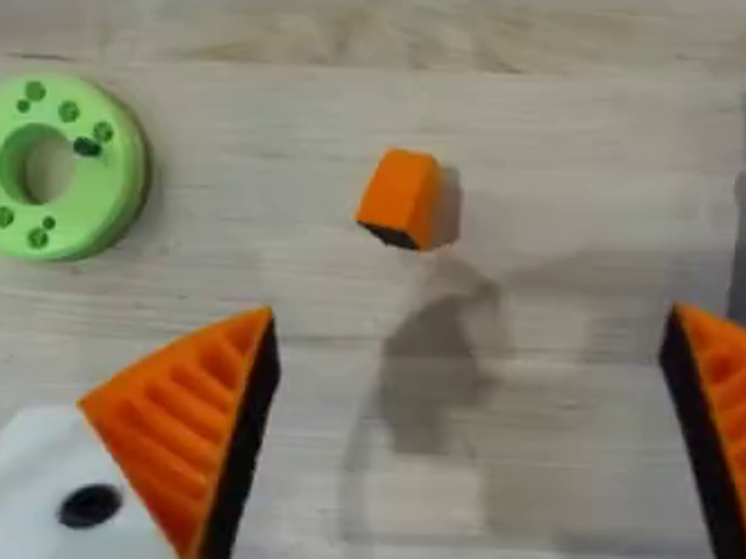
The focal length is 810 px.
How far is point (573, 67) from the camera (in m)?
0.39
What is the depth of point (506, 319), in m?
0.39
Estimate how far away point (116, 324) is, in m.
0.39
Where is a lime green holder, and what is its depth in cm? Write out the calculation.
Location: (45, 103)
Edges: (46, 74), (46, 259)
Apparent span = 259 - 74 = 185 px
Real span ~ 8.7 cm
Depth = focal length * real span / apparent span = 810 * 8.7 / 185 = 38.1 cm
